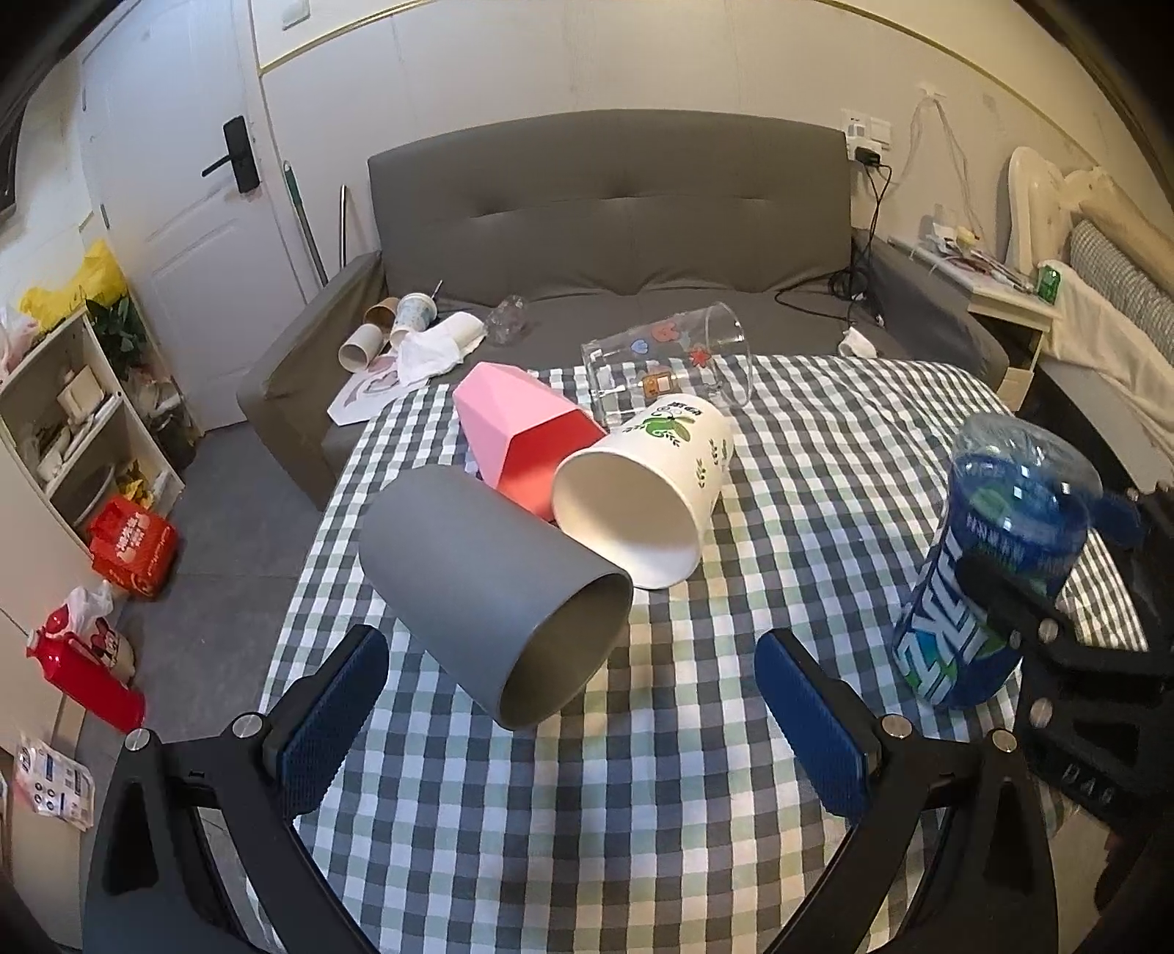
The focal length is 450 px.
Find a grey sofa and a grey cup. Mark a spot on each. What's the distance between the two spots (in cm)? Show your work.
Grey sofa: at (608, 213), depth ≈ 86.1 cm
Grey cup: at (491, 587), depth ≈ 13.8 cm
Gap across the image ≈ 68.3 cm
Depth gap = 86.1 - 13.8 = 72.3 cm
Distance = √(gap across the image² + depth gap²) = √(68.3² + 72.3²) = 99.5 cm
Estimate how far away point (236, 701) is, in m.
0.696
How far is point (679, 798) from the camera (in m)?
0.141
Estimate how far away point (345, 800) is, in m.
0.146
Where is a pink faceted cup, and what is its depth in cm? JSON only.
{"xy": [521, 434], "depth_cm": 20.2}
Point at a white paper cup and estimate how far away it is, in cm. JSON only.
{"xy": [646, 483], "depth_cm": 17.4}
